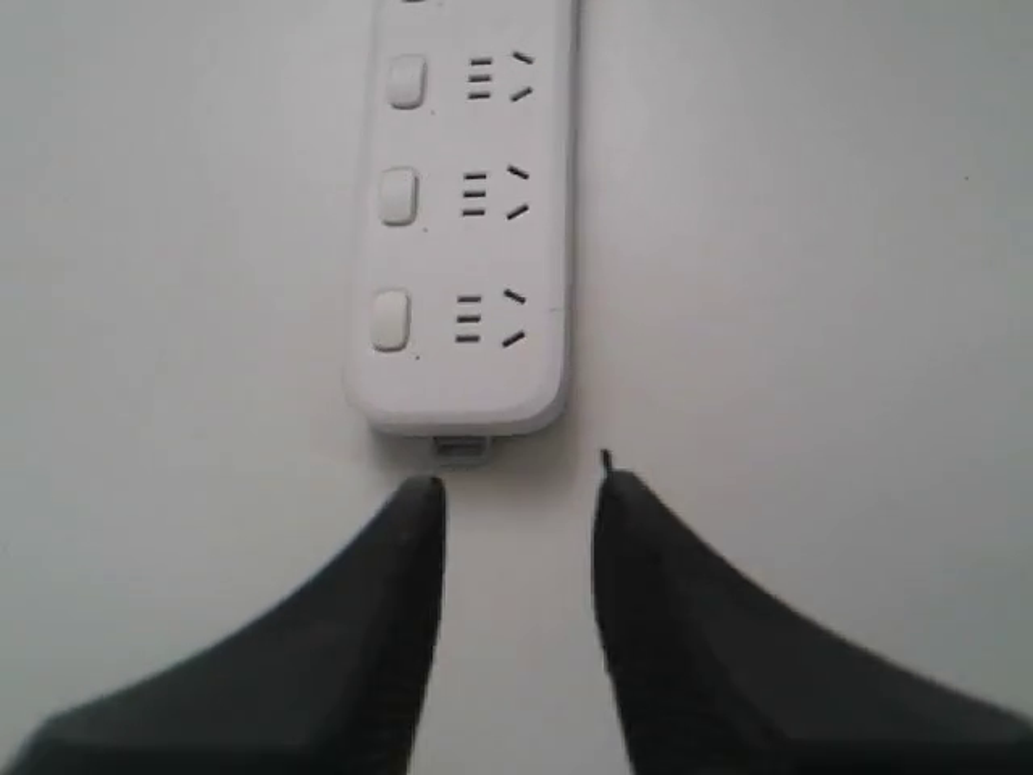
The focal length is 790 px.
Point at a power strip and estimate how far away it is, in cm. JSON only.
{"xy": [460, 323], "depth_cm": 24.8}
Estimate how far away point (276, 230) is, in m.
0.298
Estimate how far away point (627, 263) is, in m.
0.276
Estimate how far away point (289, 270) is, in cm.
29.3
